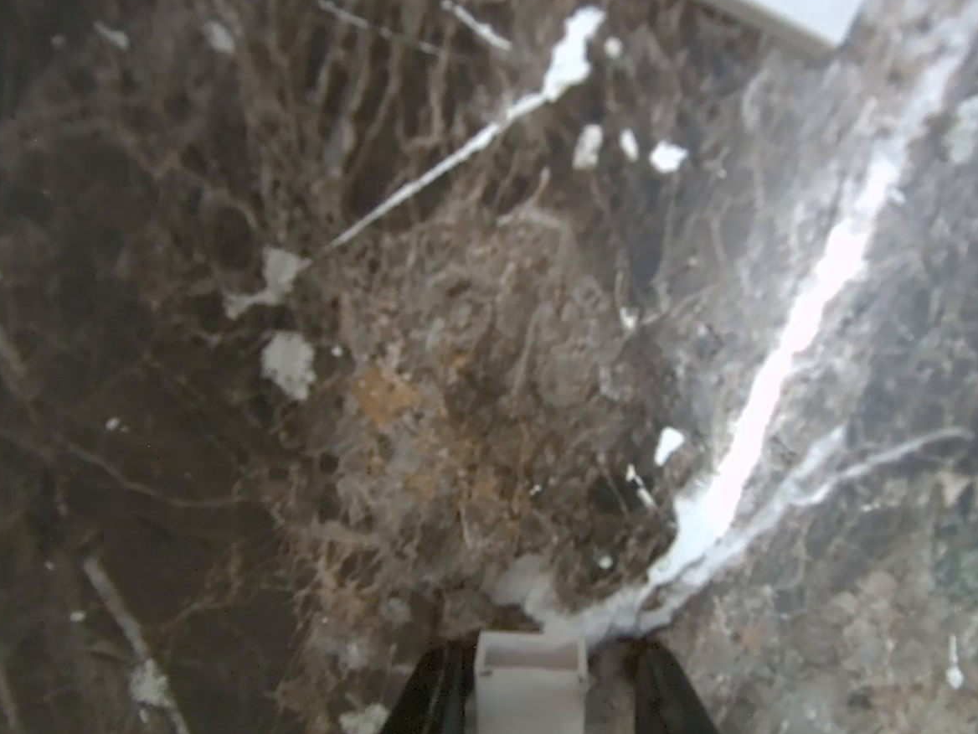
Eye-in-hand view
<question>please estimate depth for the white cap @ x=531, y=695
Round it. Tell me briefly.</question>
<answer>Maybe 0.10 m.</answer>
